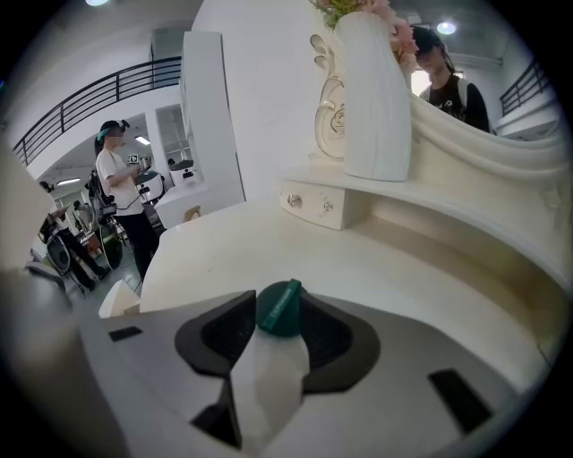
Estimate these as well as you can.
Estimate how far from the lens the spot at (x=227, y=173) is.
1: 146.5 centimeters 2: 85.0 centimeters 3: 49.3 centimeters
2
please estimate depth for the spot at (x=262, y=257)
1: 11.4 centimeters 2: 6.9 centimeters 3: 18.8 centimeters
3
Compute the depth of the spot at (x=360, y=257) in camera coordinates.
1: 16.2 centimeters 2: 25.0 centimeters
1
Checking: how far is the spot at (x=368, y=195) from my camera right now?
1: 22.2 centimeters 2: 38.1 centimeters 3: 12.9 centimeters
1
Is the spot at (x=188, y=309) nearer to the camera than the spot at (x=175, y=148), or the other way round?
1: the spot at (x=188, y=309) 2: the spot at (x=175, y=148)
1
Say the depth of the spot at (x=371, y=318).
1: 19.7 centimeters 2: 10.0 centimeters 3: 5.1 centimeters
2
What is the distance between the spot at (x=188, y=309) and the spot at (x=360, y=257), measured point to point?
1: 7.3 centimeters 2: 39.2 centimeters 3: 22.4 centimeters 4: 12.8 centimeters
3
